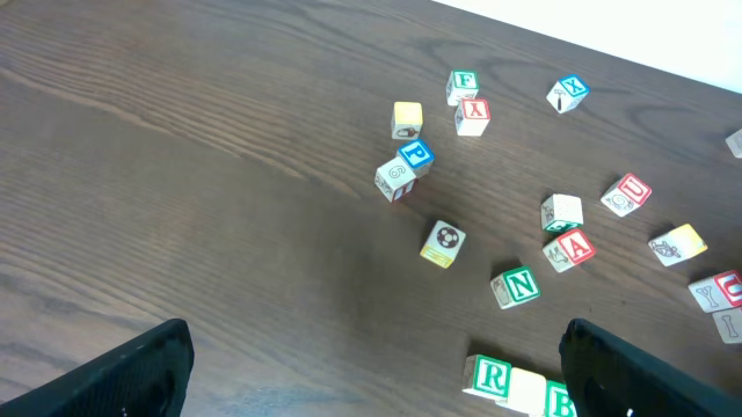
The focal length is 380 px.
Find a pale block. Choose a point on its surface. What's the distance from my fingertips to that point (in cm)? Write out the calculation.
Where the fingertips would meet: pixel (370, 342), depth ≈ 9.5 cm
Pale block: pixel (678, 244), depth ≈ 37.7 cm
Forward = object depth - fingertip depth = 37.7 - 9.5 = 28.2 cm
Right of the fingertips ≈ 31.0 cm
Down from the fingertips ≈ 0.3 cm
Straight-line distance = √(forward² + right² + down²) = √(28.2² + 31.0² + 0.3²) = 41.9 cm
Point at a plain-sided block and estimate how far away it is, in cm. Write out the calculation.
Pixel: (444, 242)
Edge pixels: (433, 262), (452, 226)
Size in the image = √((452 - 433)² + (262 - 226)²) = 41 px
Real size ≈ 3.9 cm
Distance = focal length · real size / size in the image = 380 · 3.9 / 41 = 36.1 cm
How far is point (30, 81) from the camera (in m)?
0.430
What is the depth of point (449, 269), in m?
0.376
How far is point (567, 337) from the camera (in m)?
0.090
